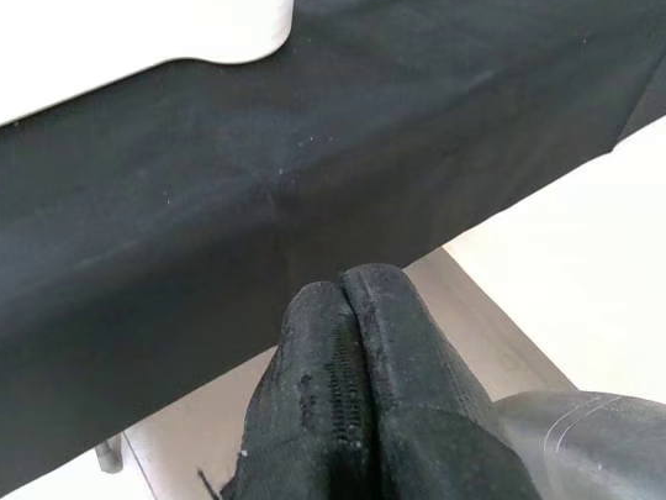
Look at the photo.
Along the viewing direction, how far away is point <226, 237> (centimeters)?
22.2 centimetres
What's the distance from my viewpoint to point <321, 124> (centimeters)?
24.9 centimetres
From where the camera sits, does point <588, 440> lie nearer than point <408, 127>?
Nope
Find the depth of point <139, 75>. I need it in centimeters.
24.9 centimetres
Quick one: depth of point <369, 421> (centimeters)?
6.2 centimetres
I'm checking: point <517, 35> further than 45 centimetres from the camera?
Nope
